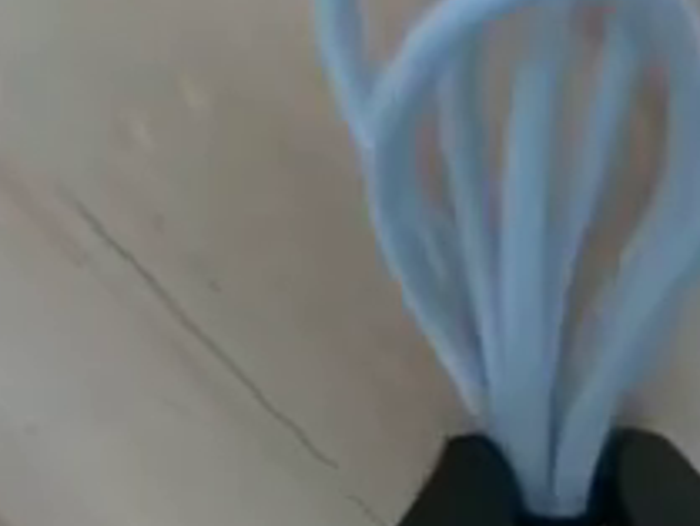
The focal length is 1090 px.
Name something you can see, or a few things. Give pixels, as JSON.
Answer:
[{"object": "white USB-C cable", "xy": [561, 92]}]

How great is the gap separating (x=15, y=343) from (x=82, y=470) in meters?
0.013

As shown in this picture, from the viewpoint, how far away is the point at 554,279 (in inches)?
3.51

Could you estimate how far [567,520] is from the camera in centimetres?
9.2

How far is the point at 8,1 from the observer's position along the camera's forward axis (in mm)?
92

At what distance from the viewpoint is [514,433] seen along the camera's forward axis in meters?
0.092

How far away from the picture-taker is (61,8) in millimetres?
92

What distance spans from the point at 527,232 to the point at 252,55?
0.027m

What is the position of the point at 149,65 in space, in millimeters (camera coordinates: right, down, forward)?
(-17, -16, 93)

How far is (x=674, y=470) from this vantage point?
0.091 meters

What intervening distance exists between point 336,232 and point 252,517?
1.15 inches

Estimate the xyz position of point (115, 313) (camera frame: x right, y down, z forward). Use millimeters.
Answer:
(-21, 5, 98)

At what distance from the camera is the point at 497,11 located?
0.271 ft

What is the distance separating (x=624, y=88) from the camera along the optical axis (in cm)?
8.7
